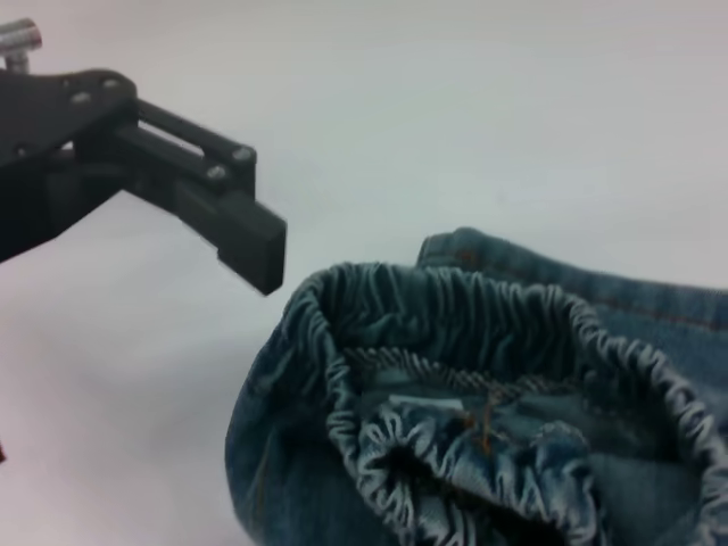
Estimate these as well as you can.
Give me the direct distance from point <578, 27> to the ruffled waist at <455, 330>. Use inches. Leave out the unit.
11.6

Say the depth of the ruffled waist at <455, 330>. Use inches. Leave out the unit.
9.9

Of the two, point <44, 448> and point <330, 190>, which is closest to the camera?
point <44, 448>

Say which is more distant from the camera: point <365, 68> or point <708, 254>.
point <365, 68>

Can you measure point <535, 115> to point <516, 115> in inches? Leave out the unit.
0.4

Compute the depth of point <535, 115> in camera coordinates. Use inches. Leave out the unit.
15.7

